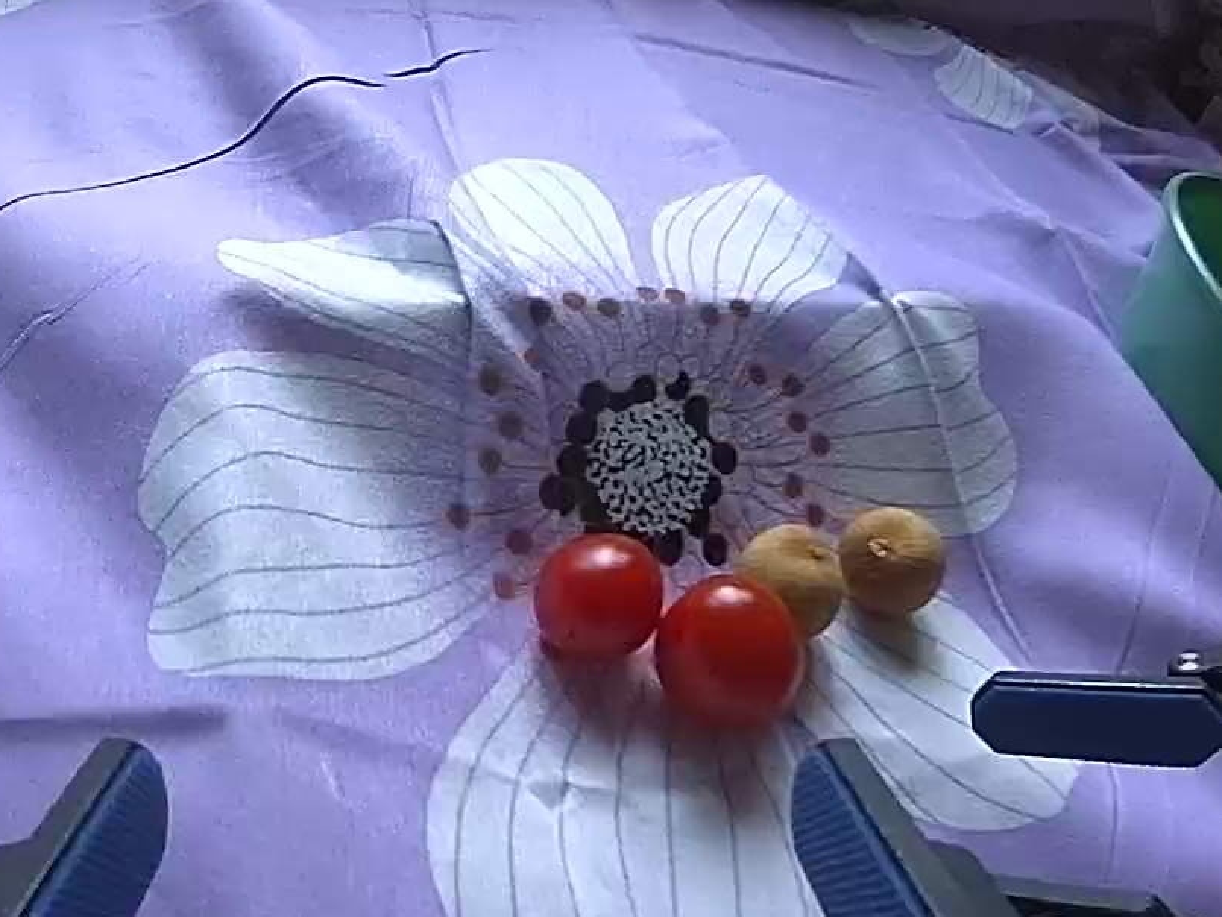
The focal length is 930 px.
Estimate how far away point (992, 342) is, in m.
0.250
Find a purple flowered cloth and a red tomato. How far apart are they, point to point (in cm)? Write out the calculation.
Purple flowered cloth: at (157, 345), depth ~ 19.4 cm
Red tomato: at (730, 647), depth ~ 17.7 cm
Difference in the image plane ~ 13.6 cm
Depth difference = 19.4 - 17.7 = 1.7 cm
Straight-line distance = sqrt(difference in the image plane**2 + depth difference**2) = sqrt(13.6**2 + 1.7**2) = 13.7 cm
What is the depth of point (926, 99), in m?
0.413
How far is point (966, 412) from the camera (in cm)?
24.1
